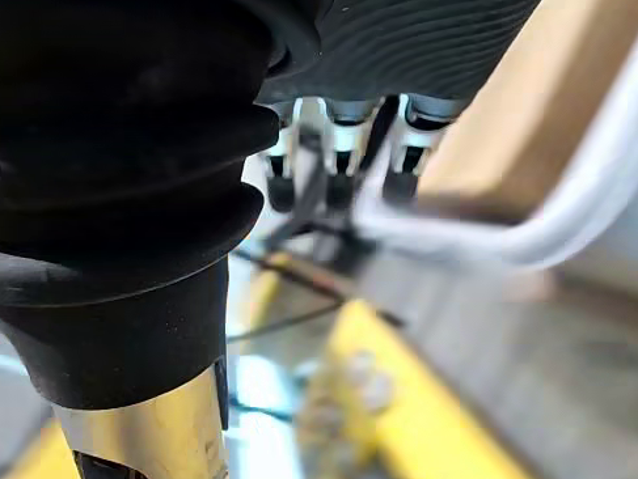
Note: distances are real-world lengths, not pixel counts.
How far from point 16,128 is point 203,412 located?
6.2 centimetres

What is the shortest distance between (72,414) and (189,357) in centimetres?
2.4

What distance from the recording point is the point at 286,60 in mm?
72

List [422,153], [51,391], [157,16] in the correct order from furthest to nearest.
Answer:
[422,153]
[51,391]
[157,16]

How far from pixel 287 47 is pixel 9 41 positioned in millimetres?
41

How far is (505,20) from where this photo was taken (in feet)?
0.27

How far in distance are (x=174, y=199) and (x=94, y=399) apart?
4.3 cm

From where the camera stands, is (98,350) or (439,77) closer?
(98,350)

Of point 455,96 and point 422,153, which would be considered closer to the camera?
point 455,96

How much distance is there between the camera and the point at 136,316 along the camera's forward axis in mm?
66

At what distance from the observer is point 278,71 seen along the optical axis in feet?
0.25

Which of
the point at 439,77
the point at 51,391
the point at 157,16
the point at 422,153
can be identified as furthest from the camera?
the point at 422,153

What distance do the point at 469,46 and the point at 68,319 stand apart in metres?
0.09

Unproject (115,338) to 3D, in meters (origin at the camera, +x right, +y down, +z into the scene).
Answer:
(-0.036, 0.018, 0.067)

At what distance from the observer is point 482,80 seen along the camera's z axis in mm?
104

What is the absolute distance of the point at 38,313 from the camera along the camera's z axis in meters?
0.06

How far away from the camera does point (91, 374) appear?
68 millimetres

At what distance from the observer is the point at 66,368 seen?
0.07m

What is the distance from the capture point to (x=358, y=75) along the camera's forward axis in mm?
92

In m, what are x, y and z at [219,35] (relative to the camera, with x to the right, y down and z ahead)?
(-0.014, -0.028, 0.055)

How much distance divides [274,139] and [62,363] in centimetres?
5.5

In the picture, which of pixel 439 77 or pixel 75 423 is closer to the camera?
pixel 75 423

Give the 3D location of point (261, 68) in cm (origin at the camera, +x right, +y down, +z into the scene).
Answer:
(-1.0, -2.8, 6.6)
